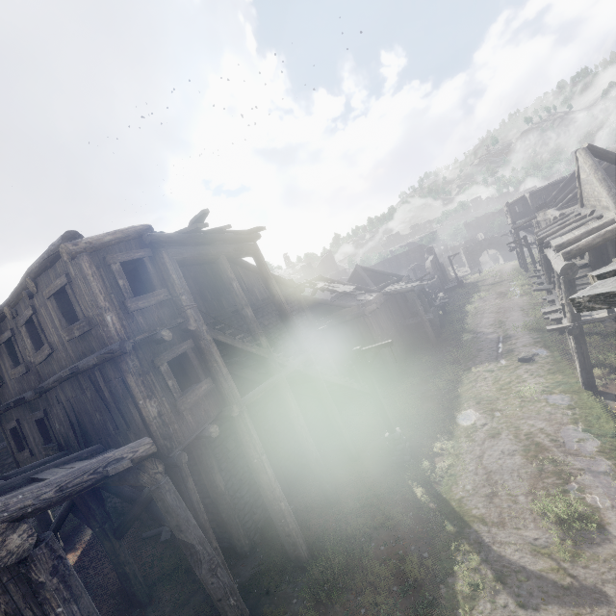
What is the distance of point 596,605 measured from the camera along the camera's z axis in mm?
5504

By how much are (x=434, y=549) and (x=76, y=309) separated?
1085 centimetres

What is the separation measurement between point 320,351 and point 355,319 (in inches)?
157

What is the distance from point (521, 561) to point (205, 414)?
8.06 metres

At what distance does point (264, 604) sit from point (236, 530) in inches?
89.2

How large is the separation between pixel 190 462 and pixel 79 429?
3537 mm

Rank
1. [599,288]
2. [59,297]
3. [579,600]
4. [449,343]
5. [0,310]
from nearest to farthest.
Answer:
[599,288]
[579,600]
[59,297]
[0,310]
[449,343]

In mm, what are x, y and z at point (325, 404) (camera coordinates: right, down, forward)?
(760, 4129, 13148)

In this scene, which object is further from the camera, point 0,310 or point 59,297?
point 0,310

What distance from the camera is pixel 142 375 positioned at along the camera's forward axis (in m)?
7.34

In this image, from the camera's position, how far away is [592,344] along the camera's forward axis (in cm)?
1485

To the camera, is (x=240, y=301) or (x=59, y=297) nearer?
(x=59, y=297)

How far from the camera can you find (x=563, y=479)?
27.2ft

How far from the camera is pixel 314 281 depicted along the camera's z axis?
24547 millimetres

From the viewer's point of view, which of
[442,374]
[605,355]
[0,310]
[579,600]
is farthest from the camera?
[442,374]

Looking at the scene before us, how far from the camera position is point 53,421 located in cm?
940

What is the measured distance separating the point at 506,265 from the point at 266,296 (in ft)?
142

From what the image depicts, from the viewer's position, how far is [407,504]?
9.73 meters

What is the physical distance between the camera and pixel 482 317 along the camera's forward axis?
82.9 ft

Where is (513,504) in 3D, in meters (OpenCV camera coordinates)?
(5.44, 5.21, 8.15)

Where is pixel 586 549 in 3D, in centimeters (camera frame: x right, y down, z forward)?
(583, 505, 645)

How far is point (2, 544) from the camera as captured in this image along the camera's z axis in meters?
4.43
